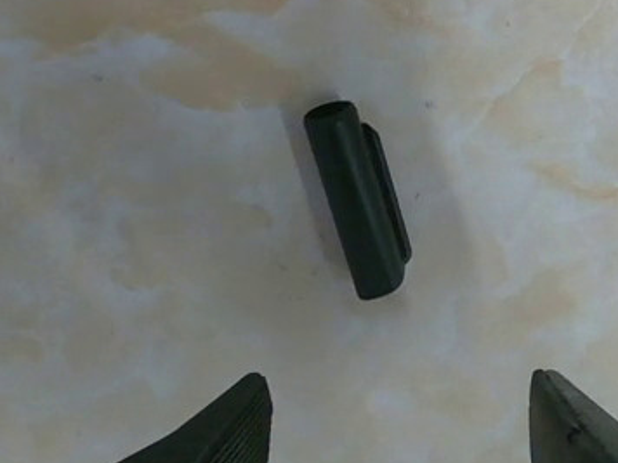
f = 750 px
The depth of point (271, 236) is 16.5 centimeters.
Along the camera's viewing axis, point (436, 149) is 16.0 centimeters out.
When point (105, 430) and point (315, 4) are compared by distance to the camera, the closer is point (315, 4).
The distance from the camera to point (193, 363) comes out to 17.7 centimeters.
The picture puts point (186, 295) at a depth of 16.9 centimeters.
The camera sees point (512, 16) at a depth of 14.9 centimeters.
